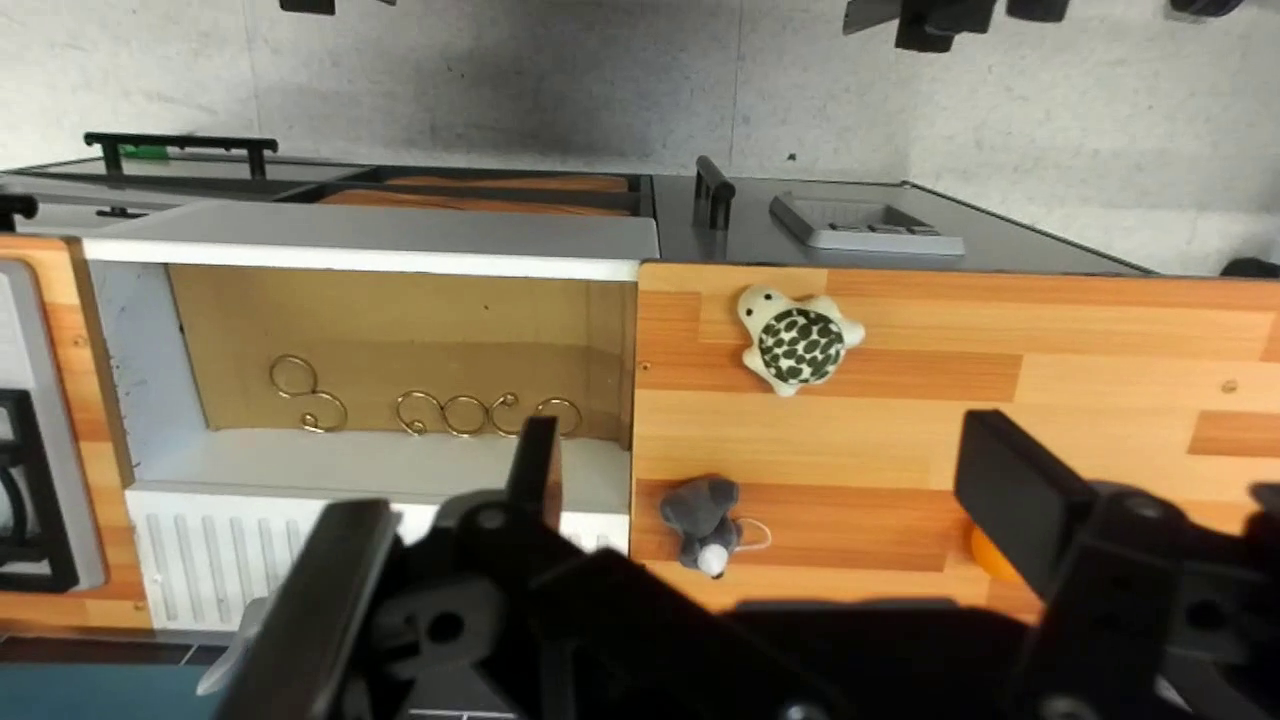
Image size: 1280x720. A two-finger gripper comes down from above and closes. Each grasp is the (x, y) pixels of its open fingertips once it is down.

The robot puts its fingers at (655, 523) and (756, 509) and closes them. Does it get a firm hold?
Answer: Yes

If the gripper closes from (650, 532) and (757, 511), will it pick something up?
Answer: Yes

